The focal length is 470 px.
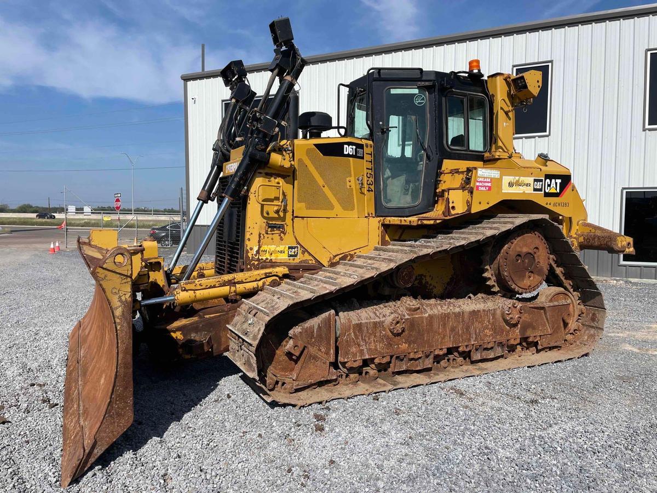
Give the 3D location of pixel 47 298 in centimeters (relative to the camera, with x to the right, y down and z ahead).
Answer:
(-571, 106, 961)

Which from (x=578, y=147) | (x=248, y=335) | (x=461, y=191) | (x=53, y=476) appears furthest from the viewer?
(x=578, y=147)

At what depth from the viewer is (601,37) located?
1146 cm

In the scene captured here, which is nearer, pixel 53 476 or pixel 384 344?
pixel 53 476

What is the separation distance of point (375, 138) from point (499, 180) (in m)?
1.50

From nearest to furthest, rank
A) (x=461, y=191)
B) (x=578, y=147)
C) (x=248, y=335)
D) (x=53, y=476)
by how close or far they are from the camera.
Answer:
(x=53, y=476) → (x=248, y=335) → (x=461, y=191) → (x=578, y=147)

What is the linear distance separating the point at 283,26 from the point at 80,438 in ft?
14.4

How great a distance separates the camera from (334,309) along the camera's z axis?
15.8 feet

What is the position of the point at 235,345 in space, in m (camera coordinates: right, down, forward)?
(-0.88, 0.94, 4.45)

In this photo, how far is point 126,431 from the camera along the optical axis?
12.8ft

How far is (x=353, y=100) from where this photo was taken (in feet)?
20.1

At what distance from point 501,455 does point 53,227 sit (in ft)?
165

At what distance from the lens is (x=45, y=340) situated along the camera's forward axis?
258 inches

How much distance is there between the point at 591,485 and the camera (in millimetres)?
3180

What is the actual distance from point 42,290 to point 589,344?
425 inches

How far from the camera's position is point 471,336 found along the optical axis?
526 cm

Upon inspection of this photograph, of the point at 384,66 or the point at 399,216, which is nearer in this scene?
the point at 399,216

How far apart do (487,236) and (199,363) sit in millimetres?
3631

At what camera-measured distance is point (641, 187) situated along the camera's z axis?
37.6ft

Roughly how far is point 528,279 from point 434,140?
1955mm

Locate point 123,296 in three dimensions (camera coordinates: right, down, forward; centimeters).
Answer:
(-165, 40, 380)

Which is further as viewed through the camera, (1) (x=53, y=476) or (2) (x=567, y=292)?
(2) (x=567, y=292)

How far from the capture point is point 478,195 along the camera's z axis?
17.4ft
